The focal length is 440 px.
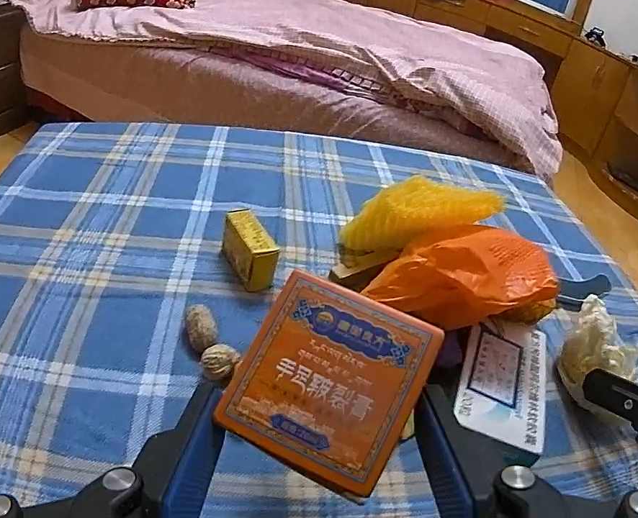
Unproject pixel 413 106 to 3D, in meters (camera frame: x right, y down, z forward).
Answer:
(0.200, -0.327, 0.892)

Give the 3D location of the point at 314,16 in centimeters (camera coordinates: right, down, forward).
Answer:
(-2.0, -90.4, 148.0)

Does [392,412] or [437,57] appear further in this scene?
[437,57]

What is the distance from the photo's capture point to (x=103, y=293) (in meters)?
0.221

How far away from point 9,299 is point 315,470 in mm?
204

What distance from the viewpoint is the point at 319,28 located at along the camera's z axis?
127.1 cm

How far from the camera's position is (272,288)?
9.87 inches

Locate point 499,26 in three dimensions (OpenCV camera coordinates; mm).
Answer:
(1238, -1631, 2593)

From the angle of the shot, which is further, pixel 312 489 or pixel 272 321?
pixel 312 489

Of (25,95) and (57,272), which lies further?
(25,95)

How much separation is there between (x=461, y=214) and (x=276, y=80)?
84.7 cm

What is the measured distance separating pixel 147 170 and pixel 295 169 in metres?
0.123

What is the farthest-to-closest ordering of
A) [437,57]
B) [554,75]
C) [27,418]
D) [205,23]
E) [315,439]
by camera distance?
[554,75] > [437,57] > [205,23] > [27,418] > [315,439]

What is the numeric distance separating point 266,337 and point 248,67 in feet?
3.352

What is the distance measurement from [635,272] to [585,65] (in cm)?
159.2

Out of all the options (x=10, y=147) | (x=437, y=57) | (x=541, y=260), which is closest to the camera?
(x=541, y=260)

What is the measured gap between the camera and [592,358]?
209 mm

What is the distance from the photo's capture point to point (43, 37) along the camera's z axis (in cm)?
120.4

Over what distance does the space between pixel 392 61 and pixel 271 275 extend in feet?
2.690

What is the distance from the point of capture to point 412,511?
0.159 meters

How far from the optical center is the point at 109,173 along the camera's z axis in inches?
12.42

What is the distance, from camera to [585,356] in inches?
8.39

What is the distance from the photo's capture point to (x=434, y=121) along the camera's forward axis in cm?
87.7
